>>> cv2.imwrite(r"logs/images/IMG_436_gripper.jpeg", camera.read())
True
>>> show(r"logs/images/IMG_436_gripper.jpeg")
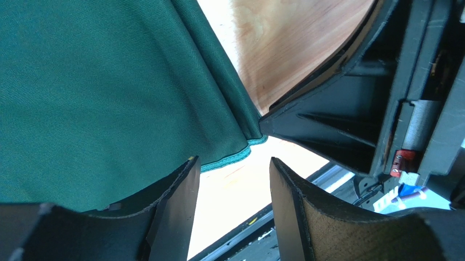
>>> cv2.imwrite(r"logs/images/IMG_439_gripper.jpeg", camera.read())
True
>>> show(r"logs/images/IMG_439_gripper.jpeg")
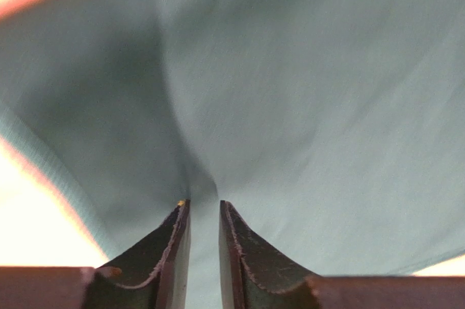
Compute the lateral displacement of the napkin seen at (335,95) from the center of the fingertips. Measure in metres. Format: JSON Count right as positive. {"right_m": 0.055}
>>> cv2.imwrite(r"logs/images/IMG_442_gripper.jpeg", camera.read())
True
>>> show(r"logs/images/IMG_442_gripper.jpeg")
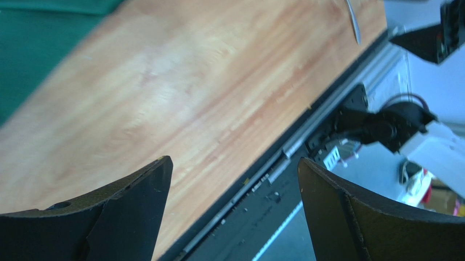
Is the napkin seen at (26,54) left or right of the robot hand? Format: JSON {"answer": "left"}
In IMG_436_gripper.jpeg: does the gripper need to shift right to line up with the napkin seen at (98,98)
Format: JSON {"answer": false}
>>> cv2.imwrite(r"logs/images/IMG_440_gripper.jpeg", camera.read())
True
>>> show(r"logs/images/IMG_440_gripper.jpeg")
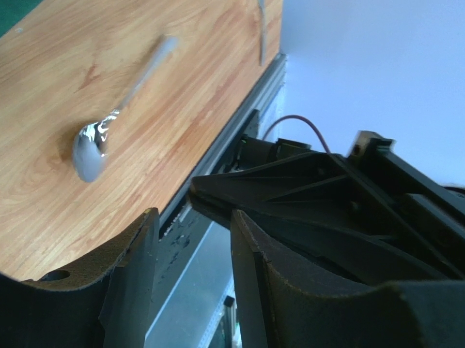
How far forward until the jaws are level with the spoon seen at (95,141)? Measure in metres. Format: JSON {"answer_m": 0.104}
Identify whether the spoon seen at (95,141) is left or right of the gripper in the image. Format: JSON {"answer": "left"}
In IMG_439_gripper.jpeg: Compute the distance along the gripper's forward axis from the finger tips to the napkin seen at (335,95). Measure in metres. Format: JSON {"answer_m": 0.033}
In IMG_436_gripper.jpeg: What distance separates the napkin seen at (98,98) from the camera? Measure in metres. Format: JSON {"answer_m": 0.142}
